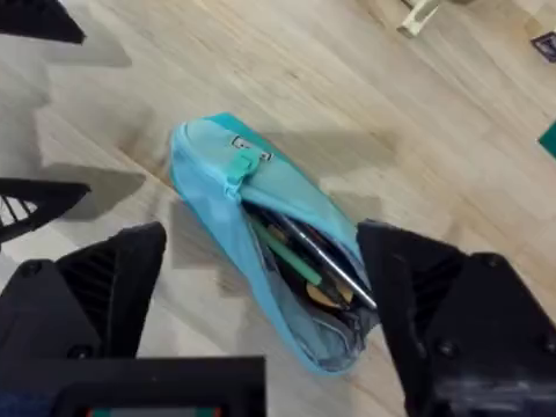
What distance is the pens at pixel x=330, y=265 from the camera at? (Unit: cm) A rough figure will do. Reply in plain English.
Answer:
The z-distance from the camera to the pens at pixel x=330, y=265 is 34 cm.
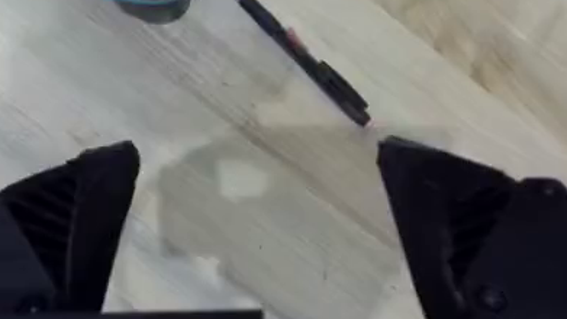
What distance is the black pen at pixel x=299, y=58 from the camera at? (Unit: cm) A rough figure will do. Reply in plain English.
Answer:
The z-distance from the camera to the black pen at pixel x=299, y=58 is 38 cm.
